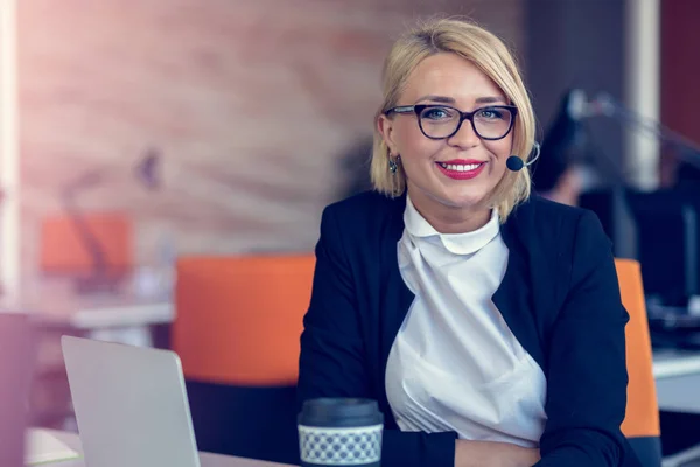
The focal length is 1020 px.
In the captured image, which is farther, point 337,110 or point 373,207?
point 337,110

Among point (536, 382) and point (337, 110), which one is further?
point (337, 110)

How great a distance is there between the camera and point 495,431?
1.60m

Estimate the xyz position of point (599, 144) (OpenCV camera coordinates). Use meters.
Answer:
(1.75, -0.63, 7.19)

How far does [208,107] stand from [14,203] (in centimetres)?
130

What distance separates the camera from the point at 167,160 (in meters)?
5.80

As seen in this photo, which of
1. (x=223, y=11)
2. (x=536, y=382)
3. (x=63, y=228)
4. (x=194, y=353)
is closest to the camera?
(x=536, y=382)

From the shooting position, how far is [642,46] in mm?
7145

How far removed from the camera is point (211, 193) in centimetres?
599

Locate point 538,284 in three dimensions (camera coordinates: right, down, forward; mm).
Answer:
(295, 79, 1599)

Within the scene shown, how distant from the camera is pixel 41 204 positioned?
208 inches

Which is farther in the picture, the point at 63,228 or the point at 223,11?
the point at 223,11

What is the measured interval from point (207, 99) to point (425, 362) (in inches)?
179

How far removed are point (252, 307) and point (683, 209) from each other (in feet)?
5.07

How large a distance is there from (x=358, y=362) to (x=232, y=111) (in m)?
4.57

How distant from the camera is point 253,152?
20.3 feet

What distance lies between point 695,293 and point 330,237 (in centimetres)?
183

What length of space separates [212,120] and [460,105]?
4516 millimetres

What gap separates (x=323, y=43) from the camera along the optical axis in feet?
21.5

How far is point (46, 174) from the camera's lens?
208 inches

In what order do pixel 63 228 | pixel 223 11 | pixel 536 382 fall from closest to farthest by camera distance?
1. pixel 536 382
2. pixel 63 228
3. pixel 223 11

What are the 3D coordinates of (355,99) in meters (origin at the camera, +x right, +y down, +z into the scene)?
(0.03, -0.87, 6.67)

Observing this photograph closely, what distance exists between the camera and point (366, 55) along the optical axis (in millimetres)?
6758
